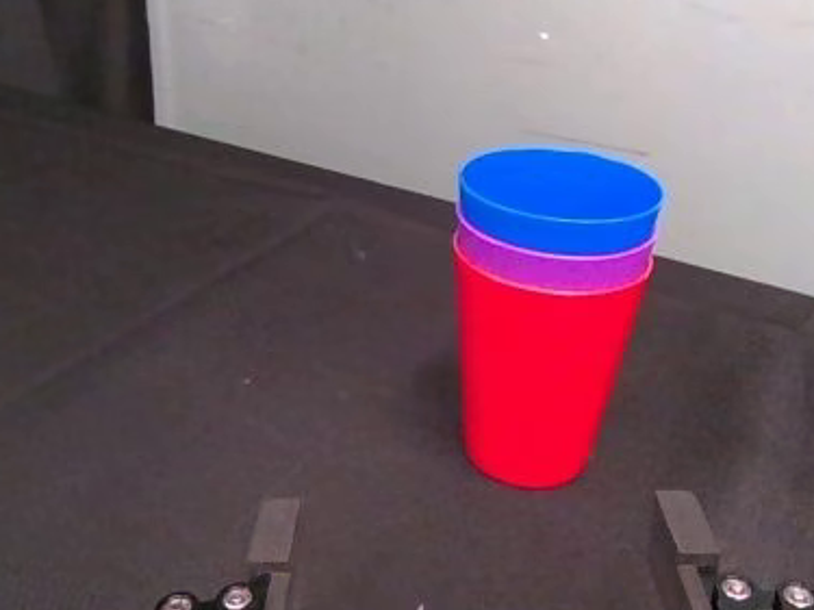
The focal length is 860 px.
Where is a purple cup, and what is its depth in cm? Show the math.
Location: (580, 274)
Opposite edges: (457, 247), (647, 271)
Span in pixels = √((647 − 457)² + (271 − 247)²) = 192 px
Actual span ≈ 5.8 cm
Distance = focal length × actual span ÷ span in pixels = 860 × 5.8 ÷ 192 = 26.0 cm
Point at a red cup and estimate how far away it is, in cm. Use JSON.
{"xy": [541, 350], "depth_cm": 26.0}
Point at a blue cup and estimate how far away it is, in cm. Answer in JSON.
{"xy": [537, 194], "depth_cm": 29.1}
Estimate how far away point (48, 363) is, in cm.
34.3
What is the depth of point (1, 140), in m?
0.569
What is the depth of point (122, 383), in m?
0.334
